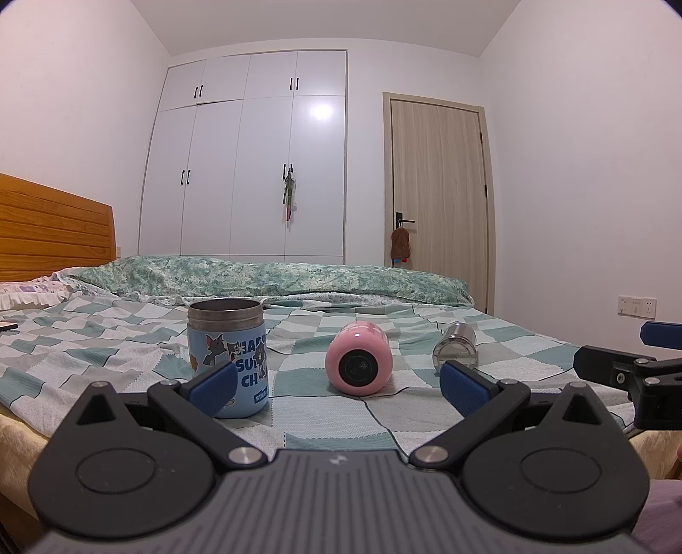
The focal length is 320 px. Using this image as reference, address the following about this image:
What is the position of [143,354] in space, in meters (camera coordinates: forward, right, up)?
(0.406, -0.298, -0.106)

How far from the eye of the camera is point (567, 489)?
1.56 inches

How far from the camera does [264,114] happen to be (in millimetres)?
2301

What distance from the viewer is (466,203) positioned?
2.382 metres

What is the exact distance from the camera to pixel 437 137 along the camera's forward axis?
92.81 inches

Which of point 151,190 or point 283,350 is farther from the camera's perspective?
point 151,190

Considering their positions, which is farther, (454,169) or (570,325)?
(454,169)

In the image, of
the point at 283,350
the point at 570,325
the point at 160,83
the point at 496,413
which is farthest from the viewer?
the point at 160,83

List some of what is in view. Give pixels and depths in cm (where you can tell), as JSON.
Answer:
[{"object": "pink cup", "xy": [359, 362], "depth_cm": 36.2}, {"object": "bed", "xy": [127, 341]}, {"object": "steel cup", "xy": [455, 350], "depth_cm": 42.4}, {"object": "blue cartoon cup", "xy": [230, 356]}]

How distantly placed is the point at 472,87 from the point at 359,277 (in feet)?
7.965

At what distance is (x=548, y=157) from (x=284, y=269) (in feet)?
5.916

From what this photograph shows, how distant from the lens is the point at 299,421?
0.286 meters

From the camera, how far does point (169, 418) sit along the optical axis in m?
0.074

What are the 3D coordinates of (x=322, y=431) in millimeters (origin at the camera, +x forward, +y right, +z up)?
(268, -17, -133)

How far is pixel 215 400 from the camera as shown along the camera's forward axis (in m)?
0.119

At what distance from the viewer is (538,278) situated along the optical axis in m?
1.865

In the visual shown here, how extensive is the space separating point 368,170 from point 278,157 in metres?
0.714

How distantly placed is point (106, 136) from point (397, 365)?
2.466 m
